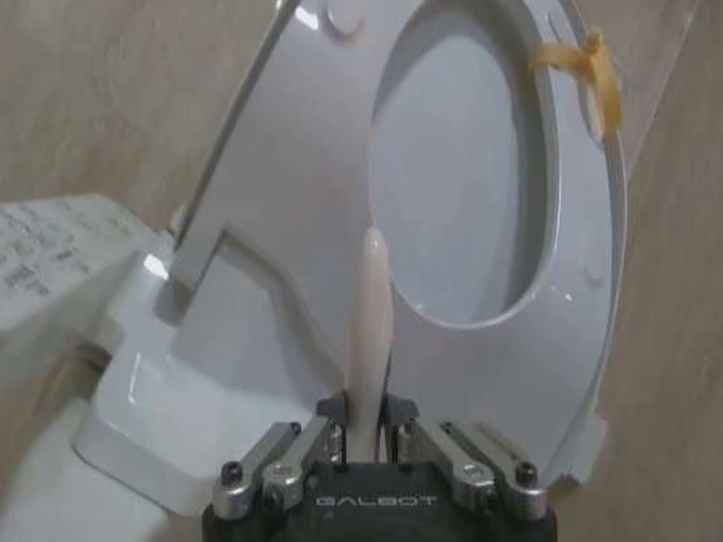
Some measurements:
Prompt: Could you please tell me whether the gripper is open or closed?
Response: The gripper looks closed, with its pale fingers together.

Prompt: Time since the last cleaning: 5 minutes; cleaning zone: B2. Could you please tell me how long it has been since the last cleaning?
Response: 5 minutes

Prompt: depth of the surface at <537, 3>
No need to be exact.
Response: 509 mm

Prompt: Find the distance between the spot seen at <453, 175> and the camera. No need to be exact.
Response: 472 mm

Prompt: Depth reading at the surface at <603, 150>? No need to be exact.
Response: 495 mm

Prompt: What's the camera's distance to the surface at <484, 307>? No need to be exact.
Response: 452 mm

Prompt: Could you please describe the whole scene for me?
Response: The view looks down on a glossy white toilet seat with an oval opening, above a brownish floor. A strap is looped around the seat's rim, and a pale item with printed markings is at the left. A dark and silver robot gripper reaches in from the bottom of the photo.

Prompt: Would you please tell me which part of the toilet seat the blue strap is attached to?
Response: The strap is actually yellow-orange rather than blue, and it is looped around the rim of the seat.

